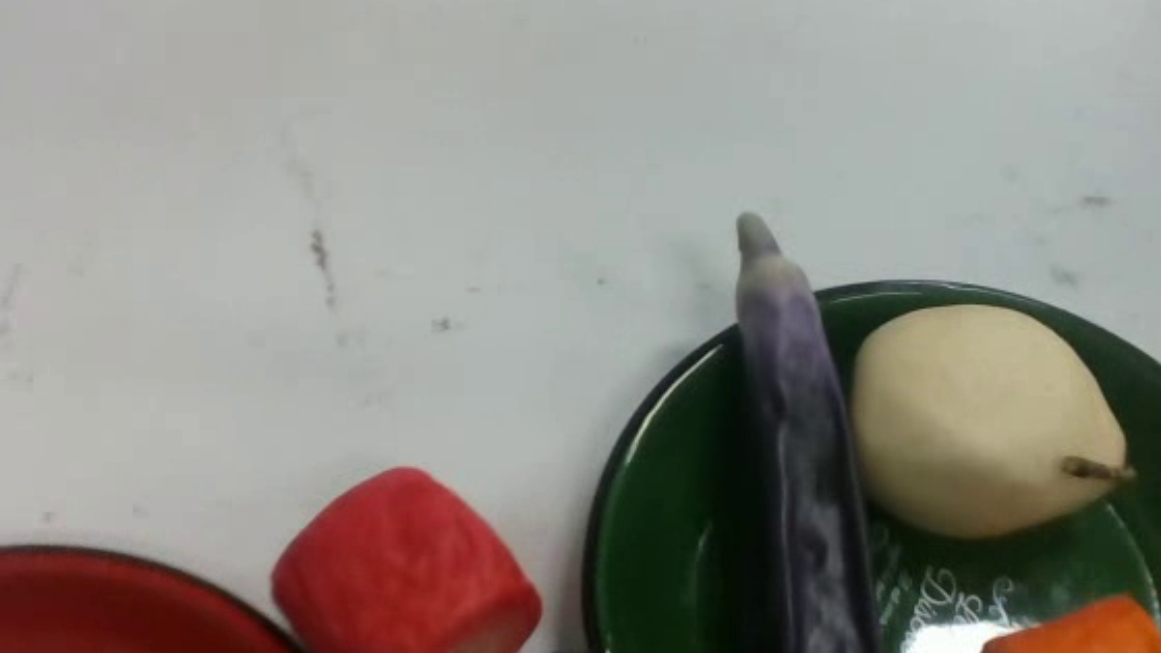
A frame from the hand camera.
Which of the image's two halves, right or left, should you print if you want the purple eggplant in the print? right
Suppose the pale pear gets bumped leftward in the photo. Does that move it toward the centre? yes
